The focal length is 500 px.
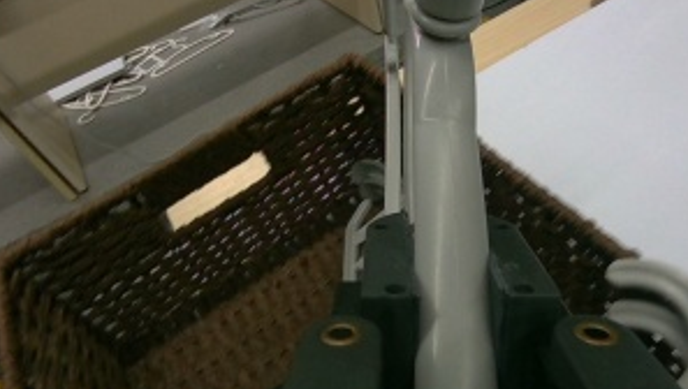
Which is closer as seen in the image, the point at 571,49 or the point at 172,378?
the point at 172,378

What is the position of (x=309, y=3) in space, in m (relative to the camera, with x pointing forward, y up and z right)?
(2.179, 0.800, -0.137)

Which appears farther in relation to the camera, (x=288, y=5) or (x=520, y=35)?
(x=288, y=5)

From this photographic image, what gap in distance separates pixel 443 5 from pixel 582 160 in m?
0.336

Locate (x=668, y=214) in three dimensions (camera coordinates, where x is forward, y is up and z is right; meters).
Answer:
(0.338, -0.014, 0.234)

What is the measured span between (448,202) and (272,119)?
0.883 ft

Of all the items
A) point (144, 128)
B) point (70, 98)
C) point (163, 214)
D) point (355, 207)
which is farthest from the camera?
point (70, 98)

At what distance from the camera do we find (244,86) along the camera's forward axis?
6.154 ft

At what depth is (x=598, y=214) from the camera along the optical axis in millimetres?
354

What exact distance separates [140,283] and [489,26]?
0.466m

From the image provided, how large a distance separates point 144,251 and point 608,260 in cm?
28.3

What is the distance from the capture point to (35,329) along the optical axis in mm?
293

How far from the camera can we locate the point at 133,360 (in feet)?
1.198

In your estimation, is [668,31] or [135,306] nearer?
[135,306]

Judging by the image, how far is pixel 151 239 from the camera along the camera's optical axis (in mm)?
346

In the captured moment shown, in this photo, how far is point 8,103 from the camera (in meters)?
1.459

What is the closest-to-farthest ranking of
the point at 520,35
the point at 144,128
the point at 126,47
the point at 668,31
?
the point at 668,31 < the point at 520,35 < the point at 126,47 < the point at 144,128

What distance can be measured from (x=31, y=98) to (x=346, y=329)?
1701 millimetres

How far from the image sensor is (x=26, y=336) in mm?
280

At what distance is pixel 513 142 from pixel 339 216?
164mm

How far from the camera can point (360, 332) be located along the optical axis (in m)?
0.072

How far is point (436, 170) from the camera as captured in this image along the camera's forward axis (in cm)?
9.7

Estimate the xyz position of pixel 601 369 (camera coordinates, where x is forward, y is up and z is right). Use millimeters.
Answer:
(60, -22, 33)
